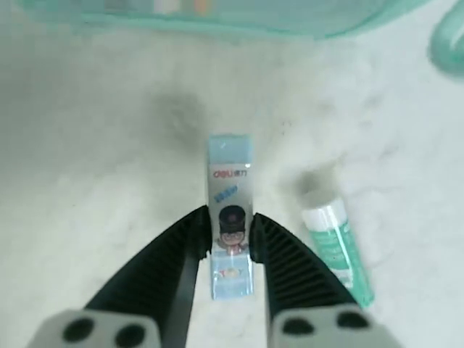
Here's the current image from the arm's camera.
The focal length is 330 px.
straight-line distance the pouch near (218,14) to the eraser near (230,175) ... 7.2 cm
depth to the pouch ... 14.5 cm
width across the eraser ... 1.7 cm
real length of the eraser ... 6.9 cm
